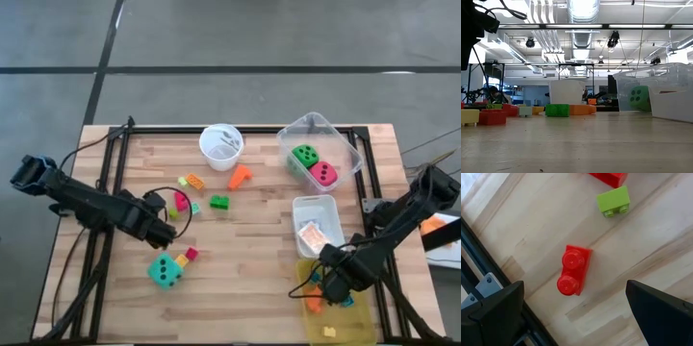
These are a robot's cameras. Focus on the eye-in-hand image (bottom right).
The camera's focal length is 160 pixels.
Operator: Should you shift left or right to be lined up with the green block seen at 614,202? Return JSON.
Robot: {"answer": "right"}
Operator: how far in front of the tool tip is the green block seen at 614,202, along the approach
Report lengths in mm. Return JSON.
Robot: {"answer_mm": 85}
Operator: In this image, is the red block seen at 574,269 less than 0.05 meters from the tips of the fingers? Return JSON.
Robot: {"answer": false}
